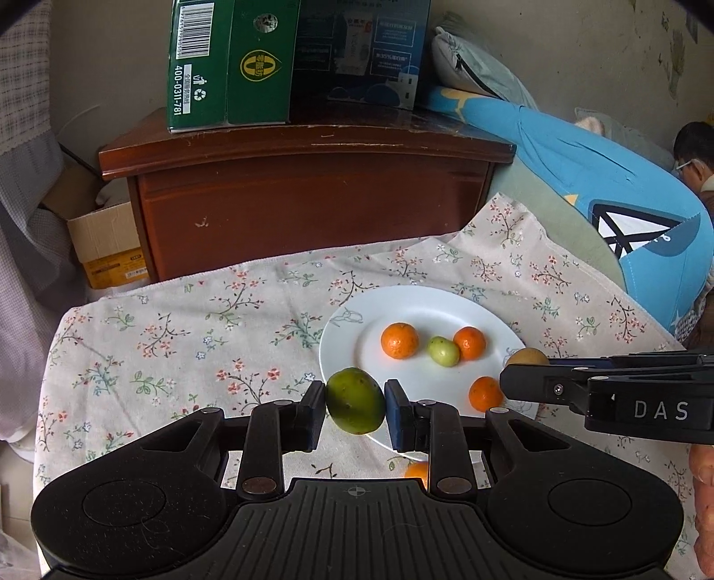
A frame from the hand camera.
Along the camera's viewing axis, how much farther is the brown wooden cabinet located at (313, 196) than the floral cloth located at (179, 339)? [centimetres] Answer in a sentence.
=> The brown wooden cabinet located at (313, 196) is farther by 6.3 cm.
For this image, is the white plate located at (348, 353) less than 71 cm away from the camera? Write 1 for yes and 0 for no.
=> 1
Tell me how far into the scene the cardboard box located at (107, 250) sits, measured from the camera. [centimetres] Answer in a sentence.
=> I'd estimate 37.8 cm.
